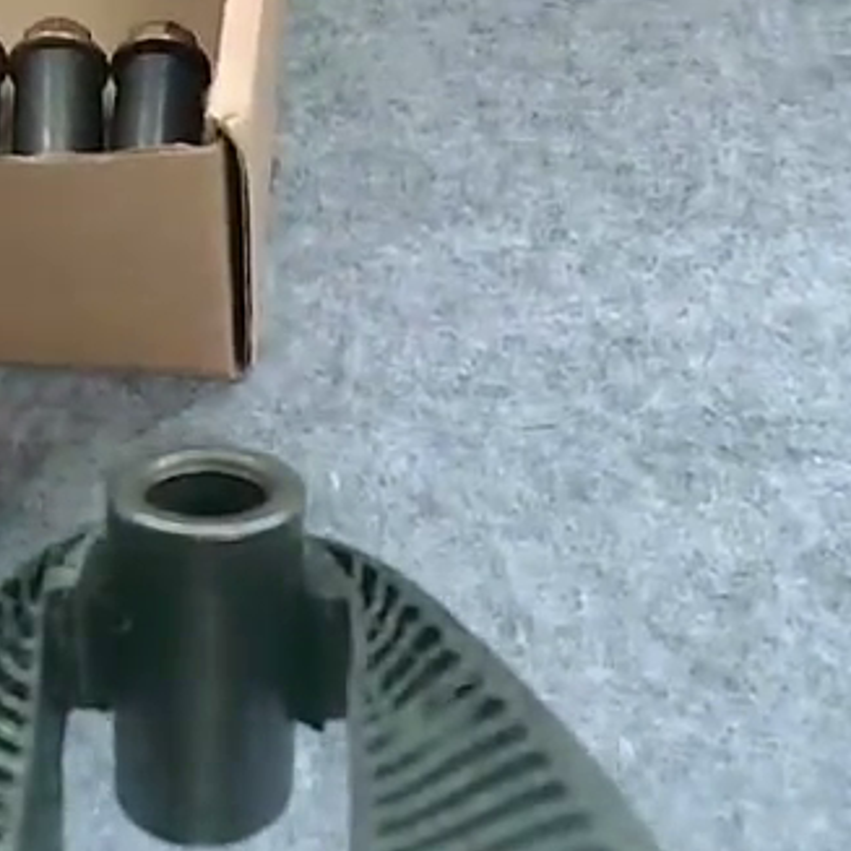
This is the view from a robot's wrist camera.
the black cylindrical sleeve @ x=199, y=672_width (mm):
17
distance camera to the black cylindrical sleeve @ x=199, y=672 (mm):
111
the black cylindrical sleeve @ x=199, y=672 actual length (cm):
3.8
